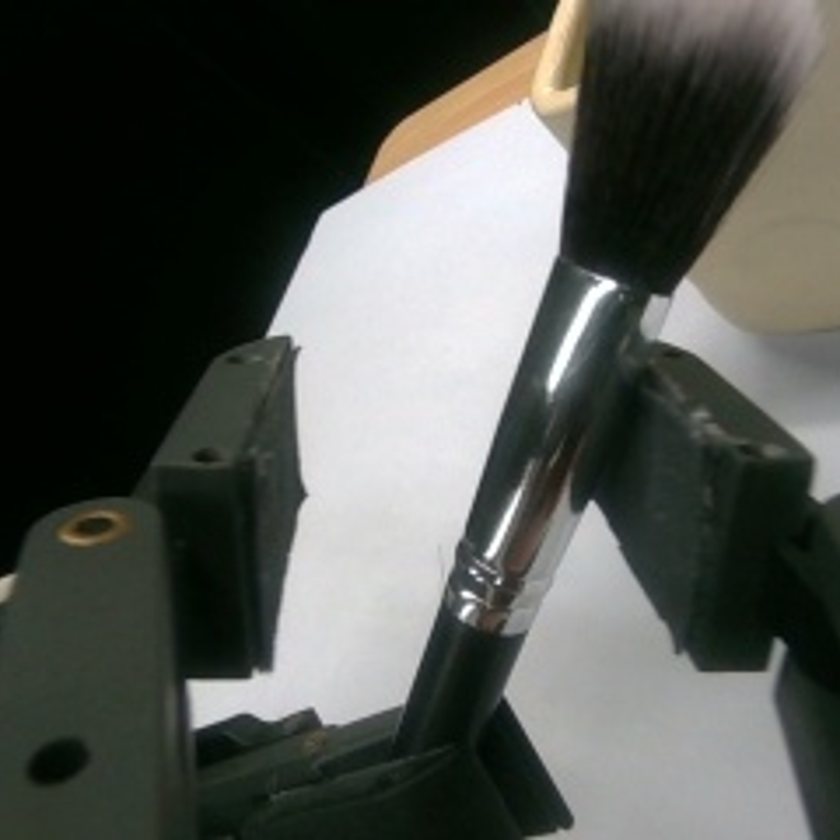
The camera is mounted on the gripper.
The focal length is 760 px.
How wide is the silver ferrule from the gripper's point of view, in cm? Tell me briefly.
About 1.2 cm, judging by the image.
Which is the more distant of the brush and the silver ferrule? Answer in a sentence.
The silver ferrule is the farther one.
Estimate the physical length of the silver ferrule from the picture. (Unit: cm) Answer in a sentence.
It comes to about 4.2 cm.
